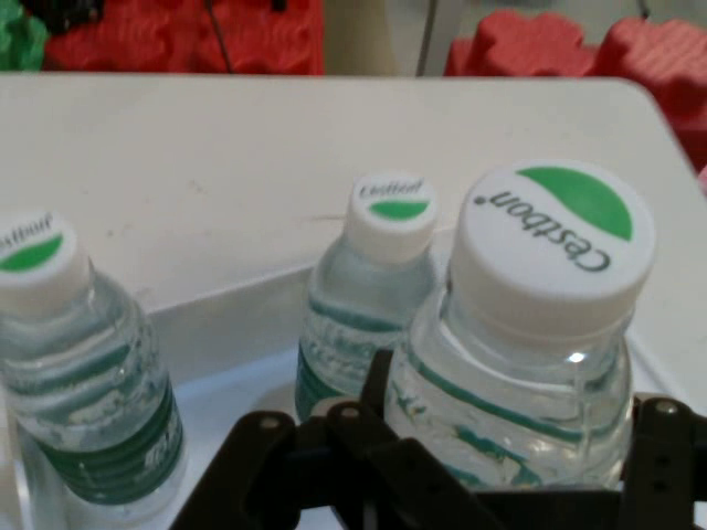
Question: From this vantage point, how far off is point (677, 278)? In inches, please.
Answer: ~18.8 in

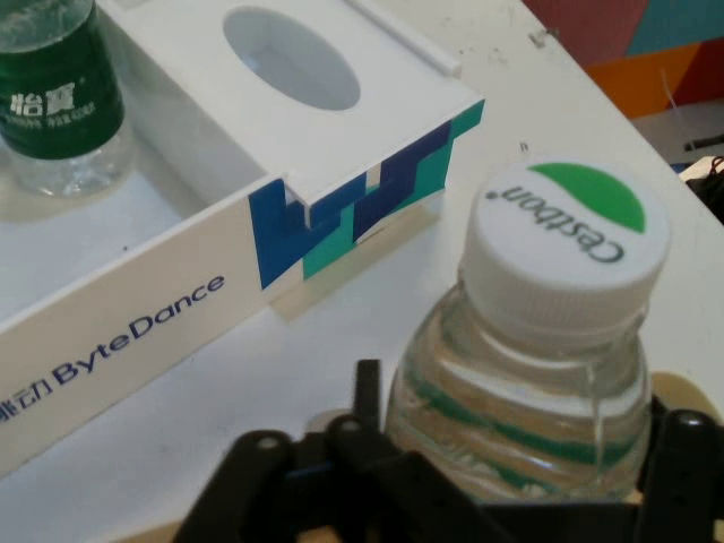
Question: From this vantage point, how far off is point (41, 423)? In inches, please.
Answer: ~10.6 in

